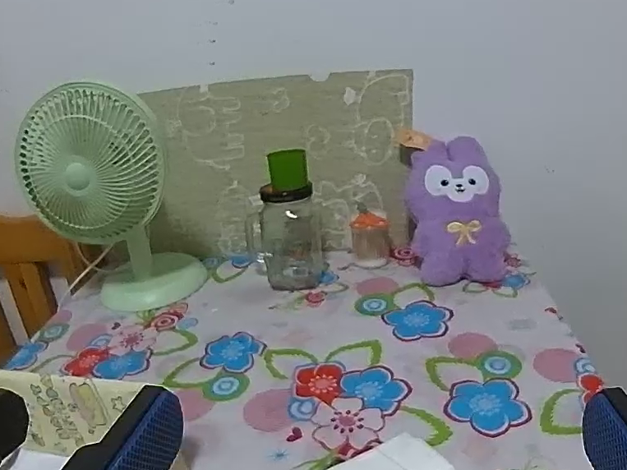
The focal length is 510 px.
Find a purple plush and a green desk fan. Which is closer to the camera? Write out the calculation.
Purple plush: at (451, 193), depth ≈ 68.6 cm
Green desk fan: at (90, 152), depth ≈ 52.4 cm
Compare the depths: 52.4 < 68.6
Closer to the camera: green desk fan
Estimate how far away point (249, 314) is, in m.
0.633
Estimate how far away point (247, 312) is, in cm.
63.8
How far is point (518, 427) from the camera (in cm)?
41.5
